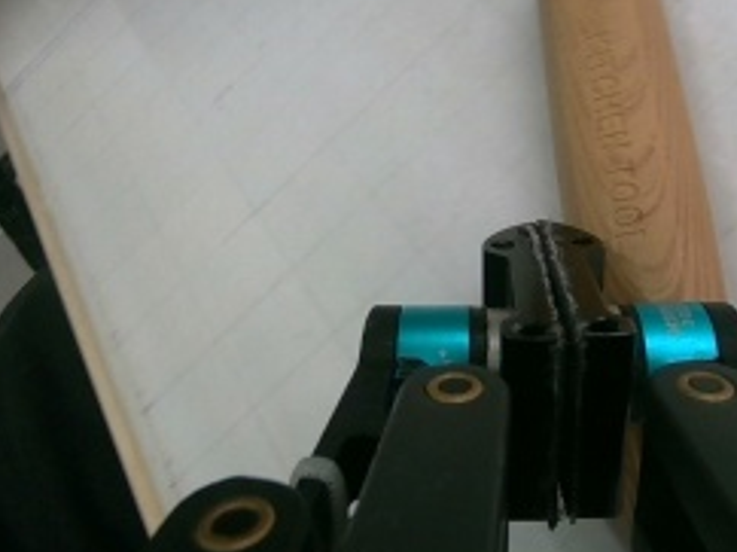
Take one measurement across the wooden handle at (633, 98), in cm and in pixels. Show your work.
Actual size ≈ 2.3 cm
Edge pixels: (551, 114), (680, 89)
Size in the image = sqrt((680 - 551)^2 + (114 - 89)^2) = 131 px
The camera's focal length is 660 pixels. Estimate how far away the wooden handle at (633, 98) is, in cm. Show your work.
Distance = focal length * actual size / size in the image = 660 * 2.3 / 131 = 11.6 cm
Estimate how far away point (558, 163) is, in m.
0.125
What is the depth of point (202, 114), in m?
0.176
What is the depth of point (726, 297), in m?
0.109
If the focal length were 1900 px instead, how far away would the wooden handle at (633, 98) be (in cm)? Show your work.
Distance = focal length * actual size / size in the image = 1900 * 2.3 / 131 = 33.4 cm
